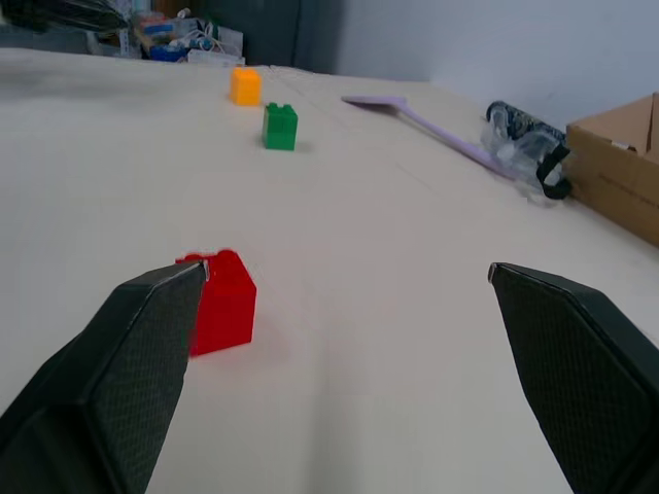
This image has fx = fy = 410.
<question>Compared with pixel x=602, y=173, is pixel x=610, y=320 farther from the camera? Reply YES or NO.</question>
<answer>NO</answer>
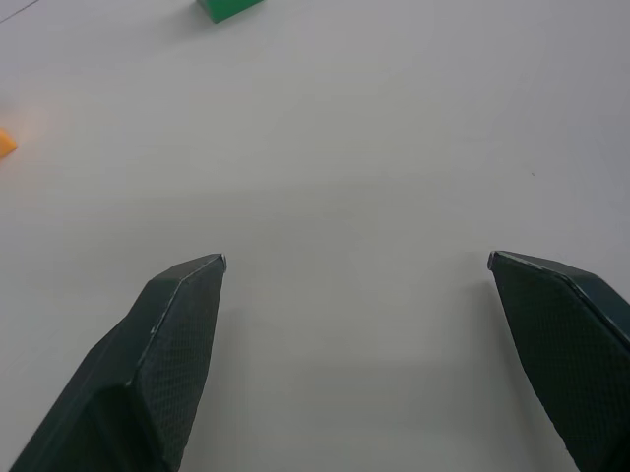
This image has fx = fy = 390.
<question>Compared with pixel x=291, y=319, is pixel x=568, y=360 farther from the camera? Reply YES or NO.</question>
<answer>NO</answer>
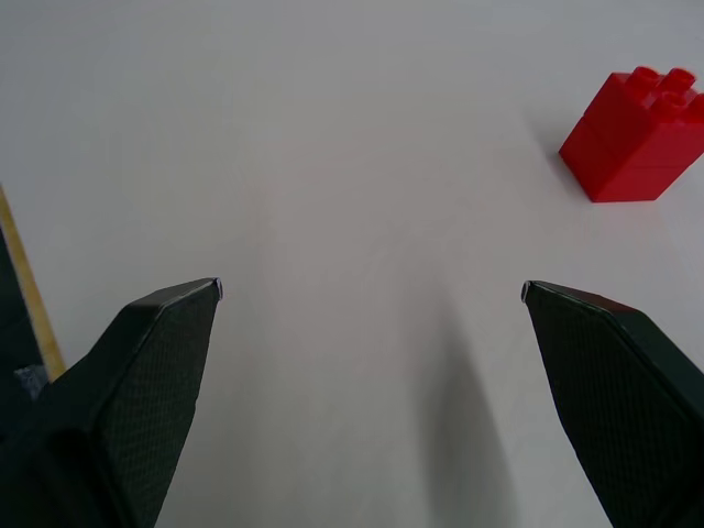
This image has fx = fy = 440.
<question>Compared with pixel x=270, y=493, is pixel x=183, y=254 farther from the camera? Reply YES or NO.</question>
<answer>YES</answer>
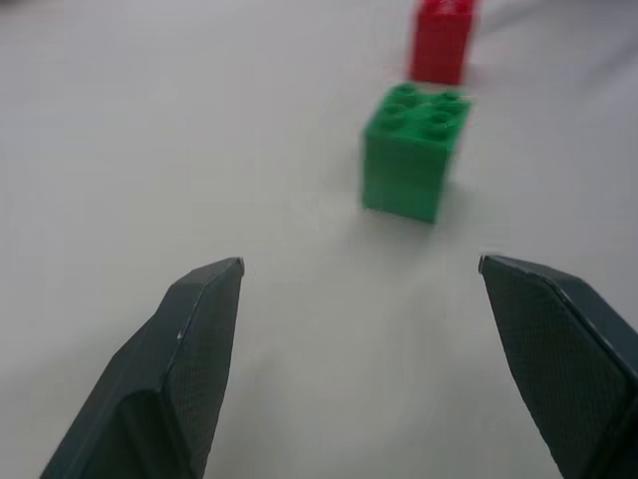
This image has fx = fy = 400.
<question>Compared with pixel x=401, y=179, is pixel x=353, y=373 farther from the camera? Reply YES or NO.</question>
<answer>NO</answer>
